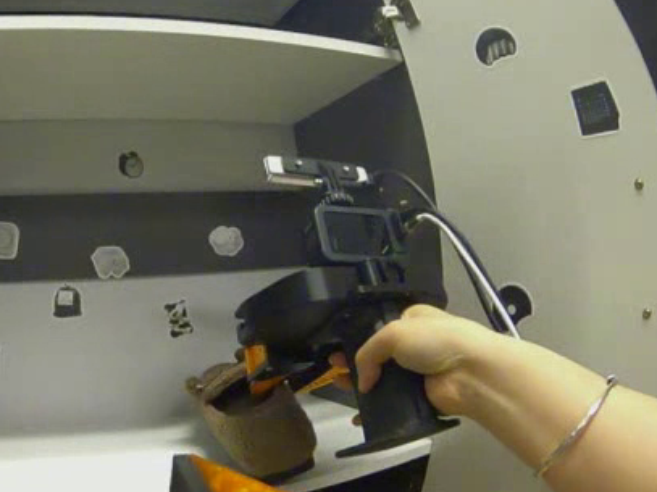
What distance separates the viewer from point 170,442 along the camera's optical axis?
0.525 metres

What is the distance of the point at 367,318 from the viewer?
0.329m

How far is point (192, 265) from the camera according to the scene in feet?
2.161

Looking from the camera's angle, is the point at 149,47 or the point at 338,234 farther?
the point at 149,47

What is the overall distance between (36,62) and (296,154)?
0.420m

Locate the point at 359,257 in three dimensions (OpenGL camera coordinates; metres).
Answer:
(0.021, -0.008, -0.342)

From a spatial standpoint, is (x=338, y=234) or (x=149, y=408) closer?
(x=338, y=234)

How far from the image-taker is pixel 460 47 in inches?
18.66

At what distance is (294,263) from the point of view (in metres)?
0.745

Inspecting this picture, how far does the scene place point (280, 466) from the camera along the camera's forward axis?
434 millimetres

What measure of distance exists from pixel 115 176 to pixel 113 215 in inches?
2.23

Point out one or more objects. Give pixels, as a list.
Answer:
- bracelet (581, 429)

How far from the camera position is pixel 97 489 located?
38.2cm

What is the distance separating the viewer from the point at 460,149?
501 millimetres

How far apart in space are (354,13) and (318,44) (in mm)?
151

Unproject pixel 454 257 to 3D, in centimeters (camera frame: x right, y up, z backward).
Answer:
(13.2, -1.3, -51.8)

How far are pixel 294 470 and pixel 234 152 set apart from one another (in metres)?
0.463

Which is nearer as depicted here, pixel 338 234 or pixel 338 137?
pixel 338 234
